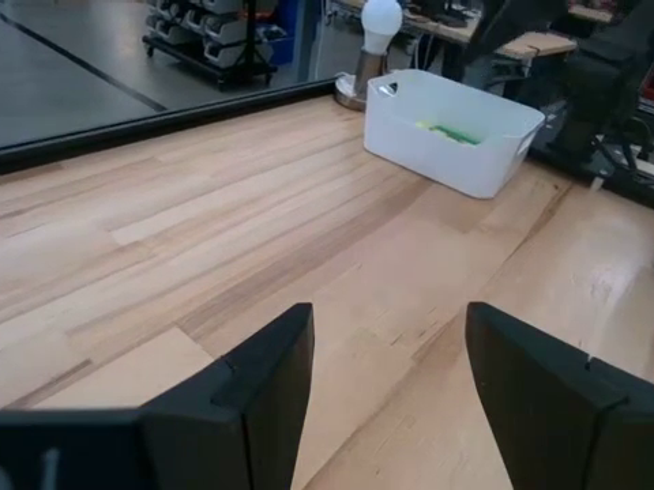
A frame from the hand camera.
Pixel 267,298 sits 33 cm from the camera.
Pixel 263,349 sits 8 cm from the camera.
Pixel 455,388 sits 29 cm from the camera.
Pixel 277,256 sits 37 cm from the camera.
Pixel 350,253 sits 39 cm from the camera.
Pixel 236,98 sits 60 cm from the camera.
